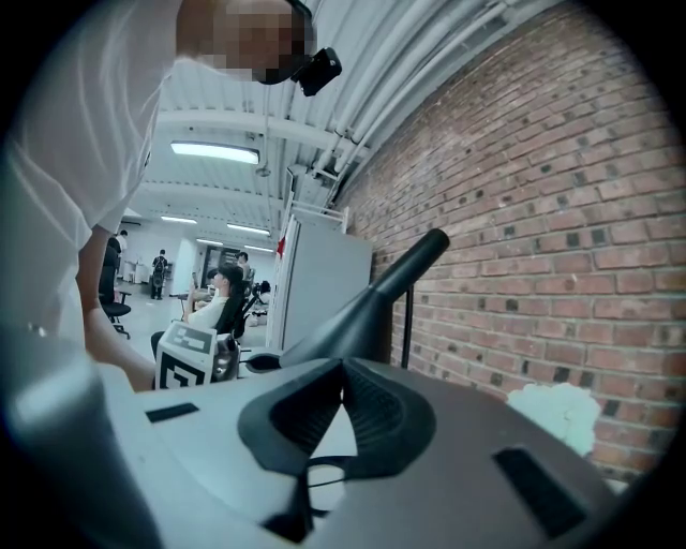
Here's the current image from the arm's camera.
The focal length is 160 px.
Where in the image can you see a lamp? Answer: (364, 311)
